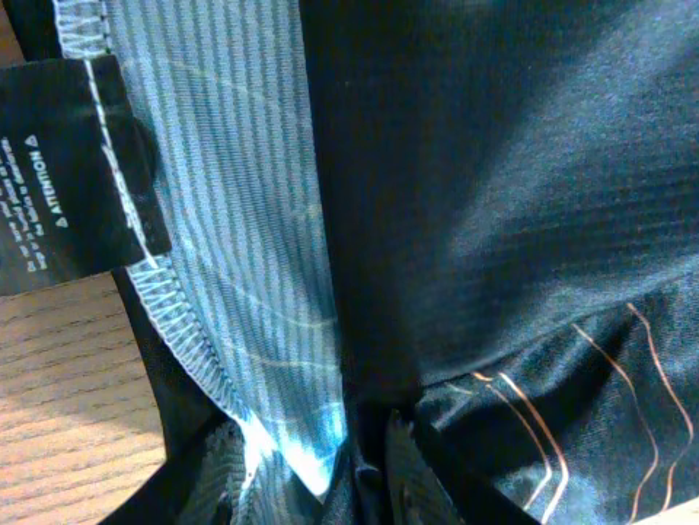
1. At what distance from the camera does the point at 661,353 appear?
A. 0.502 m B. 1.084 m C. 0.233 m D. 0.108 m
D. 0.108 m
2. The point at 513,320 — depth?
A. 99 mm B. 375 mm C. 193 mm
A. 99 mm
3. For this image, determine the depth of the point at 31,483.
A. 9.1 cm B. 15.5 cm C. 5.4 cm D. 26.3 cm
A. 9.1 cm
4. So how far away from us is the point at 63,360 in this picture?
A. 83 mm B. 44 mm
A. 83 mm
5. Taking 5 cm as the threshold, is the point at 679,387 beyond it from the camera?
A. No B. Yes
B. Yes
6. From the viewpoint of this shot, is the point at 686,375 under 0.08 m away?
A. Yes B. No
B. No
